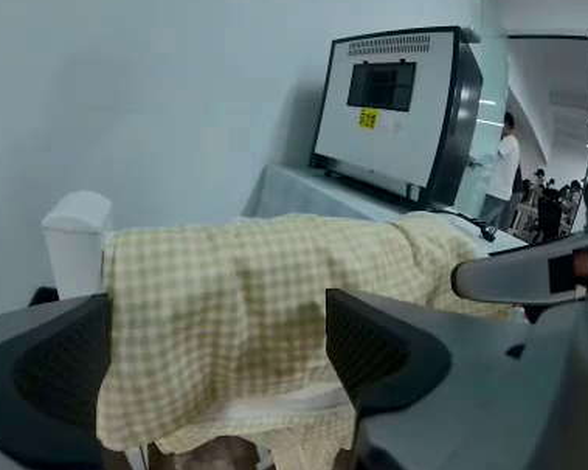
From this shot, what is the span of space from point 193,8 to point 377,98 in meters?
0.670

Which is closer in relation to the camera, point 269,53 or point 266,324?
point 266,324

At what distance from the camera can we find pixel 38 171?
0.469 meters

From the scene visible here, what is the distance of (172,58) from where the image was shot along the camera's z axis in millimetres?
544

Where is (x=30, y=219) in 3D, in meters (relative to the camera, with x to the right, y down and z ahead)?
(-0.942, 0.005, 0.517)

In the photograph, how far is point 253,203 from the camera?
3.150 feet

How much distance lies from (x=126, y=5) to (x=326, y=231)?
0.906 meters

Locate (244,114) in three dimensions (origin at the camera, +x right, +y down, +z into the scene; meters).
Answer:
(-0.165, -0.439, 0.762)

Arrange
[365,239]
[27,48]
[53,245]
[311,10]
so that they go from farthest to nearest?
[311,10]
[27,48]
[365,239]
[53,245]

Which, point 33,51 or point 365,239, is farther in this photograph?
point 33,51

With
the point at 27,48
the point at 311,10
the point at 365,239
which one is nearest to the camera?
the point at 365,239

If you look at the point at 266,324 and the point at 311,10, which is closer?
the point at 266,324

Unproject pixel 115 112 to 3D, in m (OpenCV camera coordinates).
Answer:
(-0.564, -0.384, 0.534)

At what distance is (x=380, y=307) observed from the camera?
0.086 metres

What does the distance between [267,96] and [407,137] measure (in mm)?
509

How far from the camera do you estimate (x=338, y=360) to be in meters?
0.102

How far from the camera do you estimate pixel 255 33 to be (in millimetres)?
633

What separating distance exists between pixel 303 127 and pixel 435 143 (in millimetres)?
531

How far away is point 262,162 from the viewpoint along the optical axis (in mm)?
892

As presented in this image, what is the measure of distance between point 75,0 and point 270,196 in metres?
0.995

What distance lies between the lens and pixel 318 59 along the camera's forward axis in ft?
2.623

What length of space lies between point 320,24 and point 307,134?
46.7 cm

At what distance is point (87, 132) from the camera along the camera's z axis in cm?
51.4
